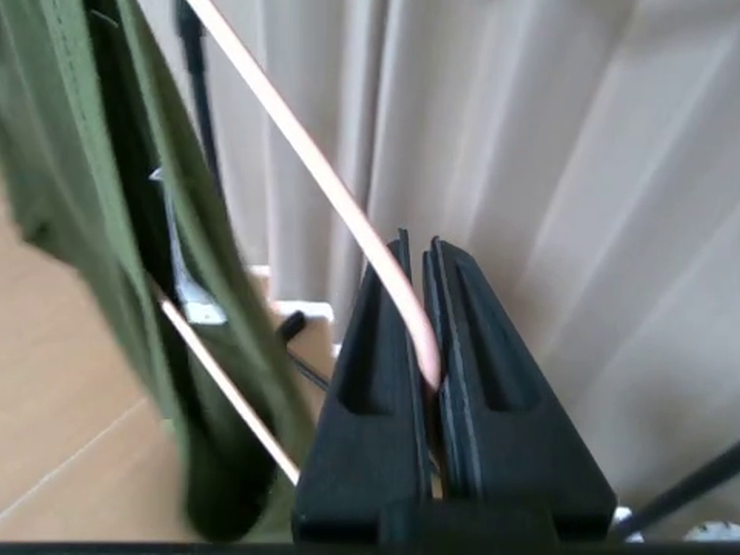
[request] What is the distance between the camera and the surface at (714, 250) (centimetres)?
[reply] 57.1
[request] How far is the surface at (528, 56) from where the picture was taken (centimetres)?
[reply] 55.2
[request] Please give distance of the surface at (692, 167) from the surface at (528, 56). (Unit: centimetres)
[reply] 22.3
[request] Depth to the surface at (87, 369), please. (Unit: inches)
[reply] 44.3
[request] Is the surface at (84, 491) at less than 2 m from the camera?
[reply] Yes
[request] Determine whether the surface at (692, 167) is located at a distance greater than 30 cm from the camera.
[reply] Yes
